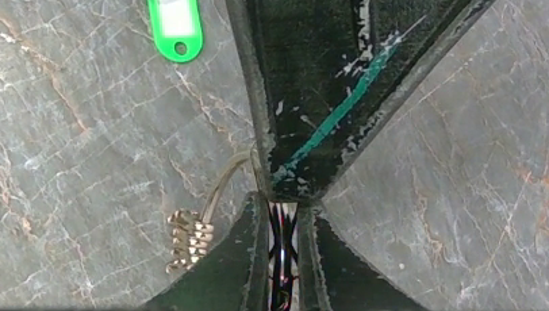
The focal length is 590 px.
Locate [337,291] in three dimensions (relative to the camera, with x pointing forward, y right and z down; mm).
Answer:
(84, 9, 19)

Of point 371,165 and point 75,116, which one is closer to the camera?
point 75,116

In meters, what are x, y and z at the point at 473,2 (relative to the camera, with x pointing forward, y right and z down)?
(0.103, 0.036, -0.028)

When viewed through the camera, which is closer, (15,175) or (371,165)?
(15,175)

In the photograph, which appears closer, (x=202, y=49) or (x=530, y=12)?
(x=202, y=49)

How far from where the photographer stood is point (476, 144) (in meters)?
0.312

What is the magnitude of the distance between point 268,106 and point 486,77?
235mm

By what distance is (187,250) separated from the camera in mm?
255

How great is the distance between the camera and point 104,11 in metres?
0.254

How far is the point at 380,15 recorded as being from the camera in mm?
107

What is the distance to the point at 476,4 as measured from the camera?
0.339 feet

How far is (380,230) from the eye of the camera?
287 millimetres

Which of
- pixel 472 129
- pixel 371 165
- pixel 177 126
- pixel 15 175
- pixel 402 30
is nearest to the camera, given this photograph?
pixel 402 30

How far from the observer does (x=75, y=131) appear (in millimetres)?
245

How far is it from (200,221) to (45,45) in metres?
0.099

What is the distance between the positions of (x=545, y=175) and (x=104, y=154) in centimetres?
23.7

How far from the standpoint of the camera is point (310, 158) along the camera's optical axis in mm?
123

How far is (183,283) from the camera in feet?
0.297

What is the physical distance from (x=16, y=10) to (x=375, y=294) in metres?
0.215

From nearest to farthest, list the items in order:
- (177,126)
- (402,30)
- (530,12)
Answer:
1. (402,30)
2. (177,126)
3. (530,12)

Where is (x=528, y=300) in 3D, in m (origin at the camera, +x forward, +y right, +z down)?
(0.311, 0.136, 0.078)

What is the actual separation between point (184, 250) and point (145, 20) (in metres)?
0.103
